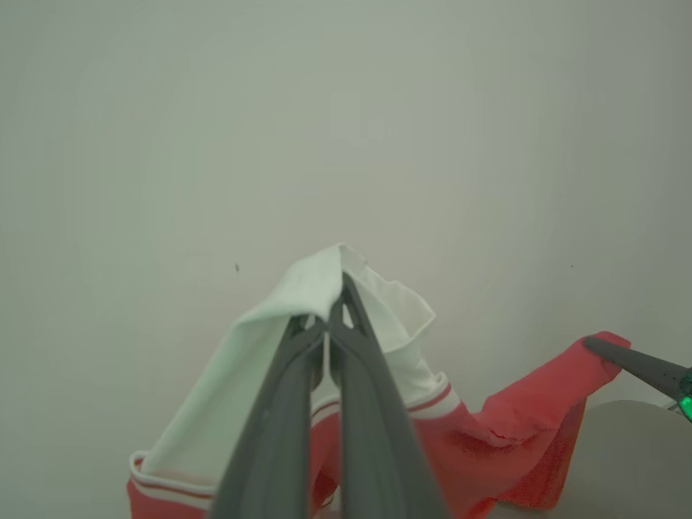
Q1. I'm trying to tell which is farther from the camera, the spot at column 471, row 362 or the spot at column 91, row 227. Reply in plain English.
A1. Between the spot at column 471, row 362 and the spot at column 91, row 227, the one lying at greater depth is the spot at column 471, row 362.

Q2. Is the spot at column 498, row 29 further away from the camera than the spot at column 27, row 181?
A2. Yes.

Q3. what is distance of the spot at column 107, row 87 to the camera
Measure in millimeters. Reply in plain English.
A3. The camera is separated from the spot at column 107, row 87 by 267 millimetres.

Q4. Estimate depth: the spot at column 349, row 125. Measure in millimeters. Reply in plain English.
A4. Relative to the camera, the spot at column 349, row 125 sits at a depth of 374 millimetres.

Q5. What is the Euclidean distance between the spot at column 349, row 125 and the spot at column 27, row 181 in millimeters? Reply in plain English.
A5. Going straight from the spot at column 349, row 125 to the spot at column 27, row 181 covers 290 millimetres.

